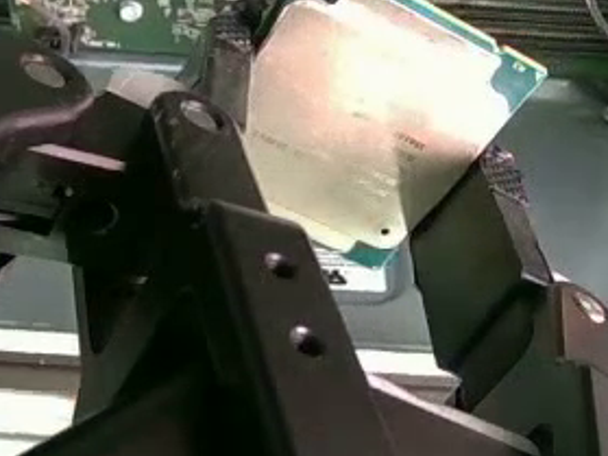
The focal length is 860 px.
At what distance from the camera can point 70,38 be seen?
0.996 ft

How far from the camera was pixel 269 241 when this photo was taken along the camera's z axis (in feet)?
0.299

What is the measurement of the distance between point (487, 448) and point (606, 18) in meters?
0.245

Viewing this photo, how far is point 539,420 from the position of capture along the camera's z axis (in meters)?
0.103

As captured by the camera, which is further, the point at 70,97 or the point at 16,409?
the point at 16,409

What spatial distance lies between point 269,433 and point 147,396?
0.043 ft

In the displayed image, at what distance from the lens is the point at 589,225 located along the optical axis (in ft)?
0.851

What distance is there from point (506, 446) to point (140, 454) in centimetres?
4.2

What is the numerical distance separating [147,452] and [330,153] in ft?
0.281

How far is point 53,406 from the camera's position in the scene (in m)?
0.206

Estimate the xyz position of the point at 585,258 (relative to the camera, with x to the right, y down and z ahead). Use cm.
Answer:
(8.0, 0.8, 24.7)

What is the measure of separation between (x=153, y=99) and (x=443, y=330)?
0.059 meters

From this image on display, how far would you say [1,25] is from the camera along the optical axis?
0.322 m

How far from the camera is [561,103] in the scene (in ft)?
1.031

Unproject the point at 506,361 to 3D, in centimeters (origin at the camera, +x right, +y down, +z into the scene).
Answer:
(2.8, 1.8, 12.2)

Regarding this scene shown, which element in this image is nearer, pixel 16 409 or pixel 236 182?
pixel 236 182

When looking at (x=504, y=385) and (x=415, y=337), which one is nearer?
(x=504, y=385)

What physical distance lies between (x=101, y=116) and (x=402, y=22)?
0.051 metres

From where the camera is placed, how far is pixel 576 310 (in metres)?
0.119

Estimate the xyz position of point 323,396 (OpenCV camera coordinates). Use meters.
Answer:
(0.002, 0.014, 0.075)

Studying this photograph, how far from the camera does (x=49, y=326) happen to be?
19.6 centimetres
